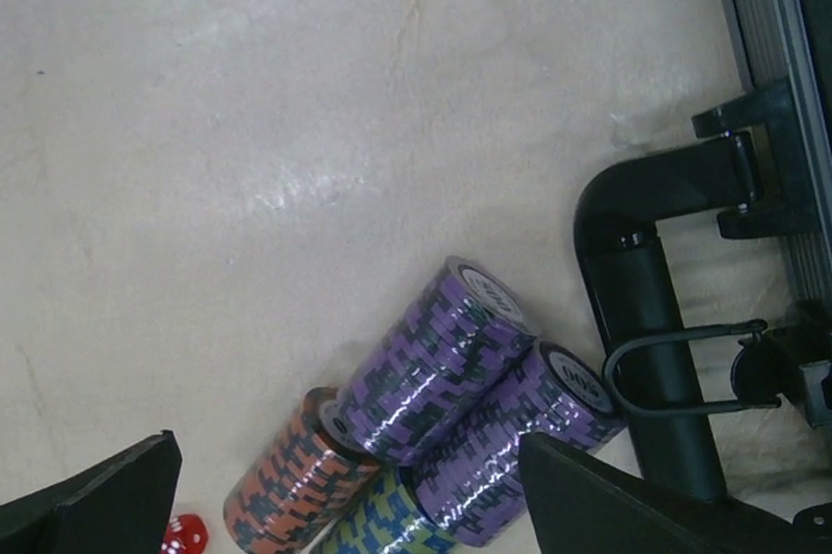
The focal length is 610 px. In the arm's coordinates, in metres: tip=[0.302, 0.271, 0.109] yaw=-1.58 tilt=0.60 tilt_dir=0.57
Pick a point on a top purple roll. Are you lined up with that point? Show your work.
Top purple roll: pixel (459, 337)
Spot straight below the gripper: (409, 365)
Error right in the picture ≈ 0.016 m
Error up in the picture ≈ 0.012 m
Picture right, in the arm's axes = (cos(yaw), sin(yaw)) = (cos(-1.58), sin(-1.58)) = (-0.009, -1.000)
Picture up, in the arm's axes = (-sin(yaw), cos(yaw)) = (1.000, -0.009)
Move = error right × picture right + error up × picture up = 0.016 × (-0.009, -1.000) + 0.012 × (1.000, -0.009) = (0.012, -0.016) m
Goal = tip + move = (0.302, 0.271) + (0.012, -0.016) = (0.314, 0.255) m
Length of the move = √(0.012² + (-0.016)²) = 0.02000 m
Lined up (within 0.02 m)? 0.02000 ≥ 0.02, so no
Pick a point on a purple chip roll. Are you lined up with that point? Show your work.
Purple chip roll: pixel (550, 399)
Spot straight below the gripper: (409, 365)
Error right in the picture ≈ 0.045 m
Error up in the picture ≈ -0.007 m
Picture right, in the arm's axes = (cos(yaw), sin(yaw)) = (cos(-1.58), sin(-1.58)) = (-0.009, -1.000)
Picture up, in the arm's axes = (-sin(yaw), cos(yaw)) = (1.000, -0.009)
Move = error right × picture right + error up × picture up = 0.045 × (-0.009, -1.000) + (-0.007) × (1.000, -0.009) = (-0.007, -0.045) m
Goal = tip + move = (0.302, 0.271) + (-0.007, -0.045) = (0.295, 0.226) m
Length of the move = √((-0.007)² + (-0.045)²) = 0.046 m
Lined up (within 0.02 m)? 0.046 ≥ 0.02, so no
